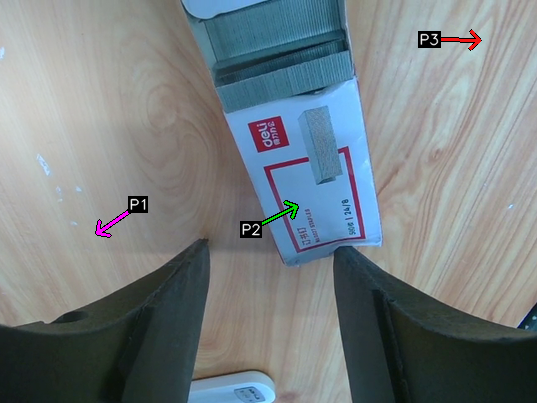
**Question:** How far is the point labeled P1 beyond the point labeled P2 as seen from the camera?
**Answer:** 3 cm

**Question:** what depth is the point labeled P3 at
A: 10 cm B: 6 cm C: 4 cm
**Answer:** A

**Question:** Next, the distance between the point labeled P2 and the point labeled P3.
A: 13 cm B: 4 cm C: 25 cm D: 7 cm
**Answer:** D

